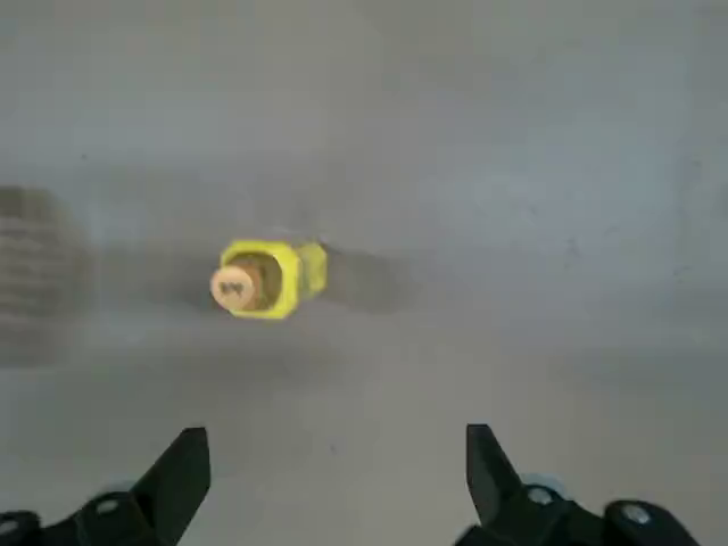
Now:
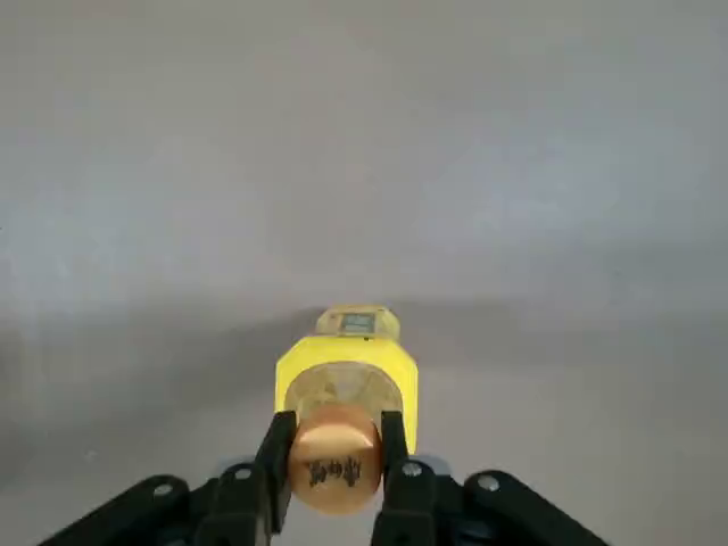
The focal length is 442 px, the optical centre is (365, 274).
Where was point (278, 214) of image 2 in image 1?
[297, 166]
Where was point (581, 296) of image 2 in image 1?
[540, 257]
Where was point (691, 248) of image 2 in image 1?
[640, 226]
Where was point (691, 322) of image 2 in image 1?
[634, 289]
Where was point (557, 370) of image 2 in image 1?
[514, 316]
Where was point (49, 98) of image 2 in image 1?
[132, 60]
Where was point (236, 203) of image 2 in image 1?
[265, 154]
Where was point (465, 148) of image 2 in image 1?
[454, 125]
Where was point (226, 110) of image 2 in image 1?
[265, 79]
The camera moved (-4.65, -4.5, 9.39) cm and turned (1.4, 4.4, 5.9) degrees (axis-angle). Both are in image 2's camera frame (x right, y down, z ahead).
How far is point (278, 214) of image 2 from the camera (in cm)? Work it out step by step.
Match in image 1: (297, 166)
Lens distortion: small
With the camera's turn undone = (297, 166) rotated by (-1.4, -4.4, -5.9) degrees = (252, 185)
Shift in y = 185 - 214 = -29 px
Pixels from centre = 185 - 274 = -89 px
Depth = (focal length * move down - pixels from centre * move ahead) / shift = (442 * (-4.5) - (-89) * 9.39) / (-29) = (-1989 - (-835.71)) / (-29) = -1153.29 / (-29) = 39.8 cm
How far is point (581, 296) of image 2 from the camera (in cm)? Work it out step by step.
Match in image 1: (540, 257)
Lens distortion: small
With the camera's turn undone = (540, 257) rotated by (-1.4, -4.4, -5.9) degrees = (500, 252)
Shift in x = 500 - 581 = -81 px
Pixels from centre = 500 - 365 = 135 px
Depth = (focal length * move right - pixels from centre * move ahead) / shift = (442 * (-4.65) - 135 * 9.39) / (-81) = (-2055.3 - 1267.65) / (-81) = -3322.95 / (-81) = 41.0 cm
